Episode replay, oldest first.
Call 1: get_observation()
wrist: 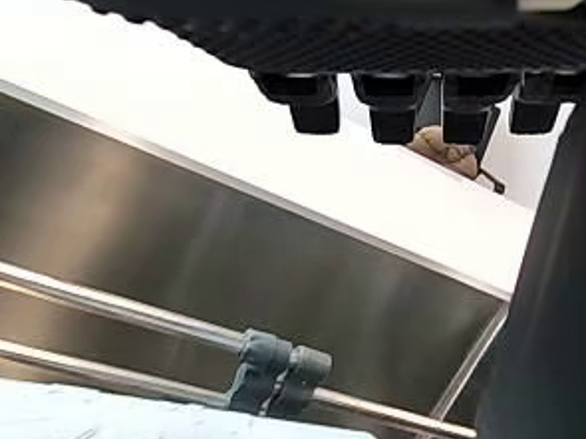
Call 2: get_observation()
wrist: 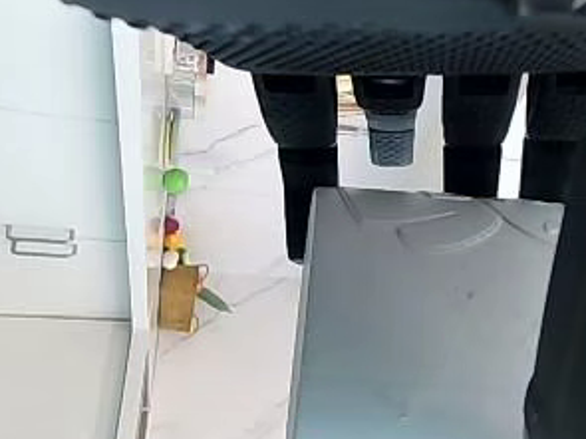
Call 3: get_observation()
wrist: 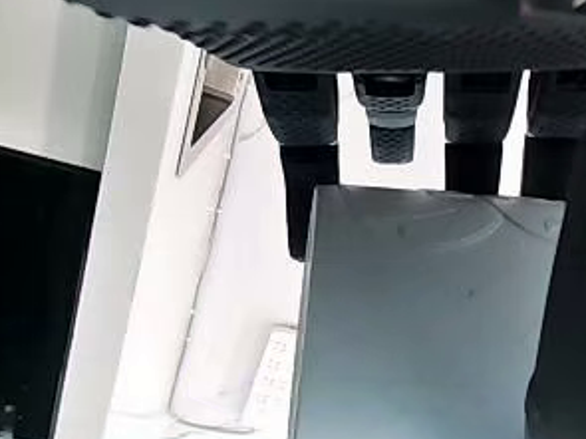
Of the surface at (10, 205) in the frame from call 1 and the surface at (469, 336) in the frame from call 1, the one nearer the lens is the surface at (10, 205) in the frame from call 1.
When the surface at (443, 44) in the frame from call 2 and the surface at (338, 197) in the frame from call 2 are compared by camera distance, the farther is the surface at (338, 197) in the frame from call 2.
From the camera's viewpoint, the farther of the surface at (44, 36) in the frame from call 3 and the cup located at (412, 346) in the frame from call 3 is the surface at (44, 36) in the frame from call 3.
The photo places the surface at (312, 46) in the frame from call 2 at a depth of 8.4 cm.
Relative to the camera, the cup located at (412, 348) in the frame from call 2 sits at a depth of 10.1 cm.
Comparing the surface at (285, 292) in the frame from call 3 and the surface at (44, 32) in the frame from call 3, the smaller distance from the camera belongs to the surface at (44, 32) in the frame from call 3.
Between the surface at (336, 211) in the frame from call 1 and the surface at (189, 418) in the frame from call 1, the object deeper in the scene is the surface at (336, 211) in the frame from call 1.
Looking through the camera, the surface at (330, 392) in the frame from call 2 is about 10.3 cm away.
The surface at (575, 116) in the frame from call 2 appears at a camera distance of 11.0 cm.
